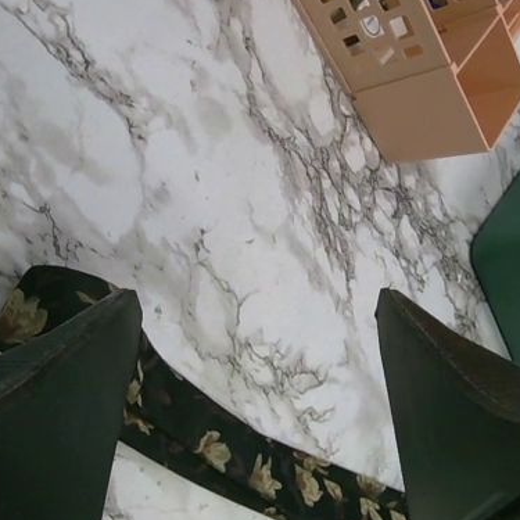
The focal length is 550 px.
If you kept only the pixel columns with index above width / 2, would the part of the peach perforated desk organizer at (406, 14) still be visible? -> yes
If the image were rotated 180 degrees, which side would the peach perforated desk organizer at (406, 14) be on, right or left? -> left
